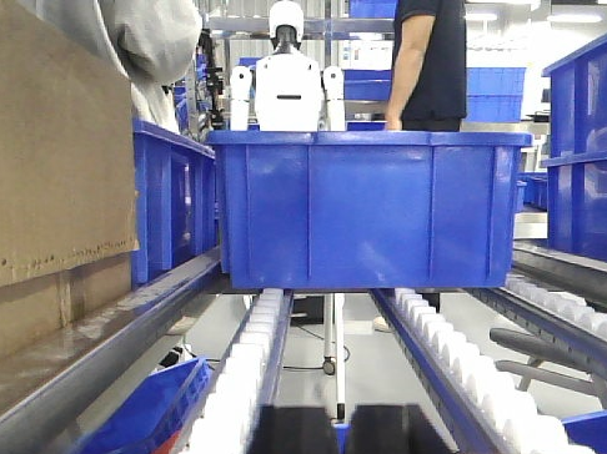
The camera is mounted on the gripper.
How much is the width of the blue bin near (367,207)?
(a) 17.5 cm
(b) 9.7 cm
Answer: a
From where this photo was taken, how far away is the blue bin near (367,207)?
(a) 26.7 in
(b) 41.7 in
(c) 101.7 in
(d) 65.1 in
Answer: a
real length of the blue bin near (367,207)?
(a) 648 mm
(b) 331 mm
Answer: b
